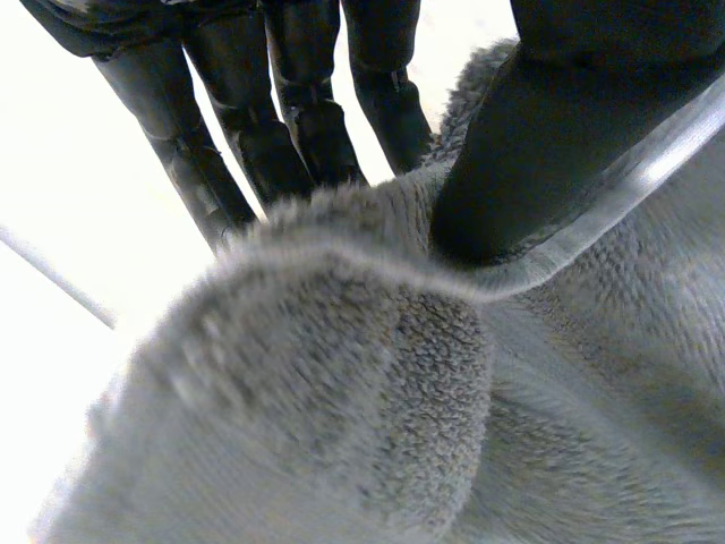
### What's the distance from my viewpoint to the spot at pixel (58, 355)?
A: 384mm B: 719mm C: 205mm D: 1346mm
B

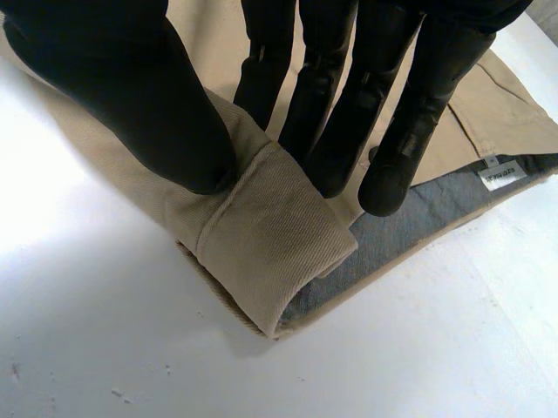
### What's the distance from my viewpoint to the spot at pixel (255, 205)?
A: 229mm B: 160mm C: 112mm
C

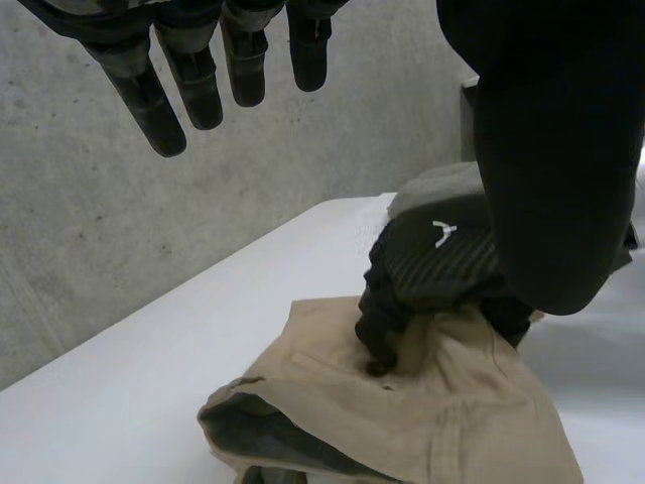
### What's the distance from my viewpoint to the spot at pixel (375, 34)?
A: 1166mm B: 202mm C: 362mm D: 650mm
A

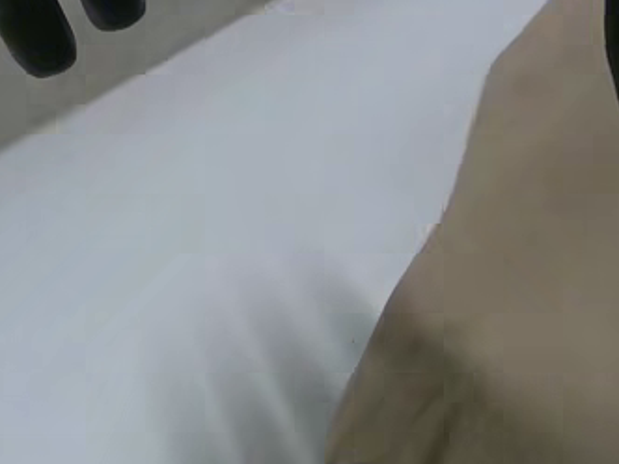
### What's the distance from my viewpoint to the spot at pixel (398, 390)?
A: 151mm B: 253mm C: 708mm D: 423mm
B

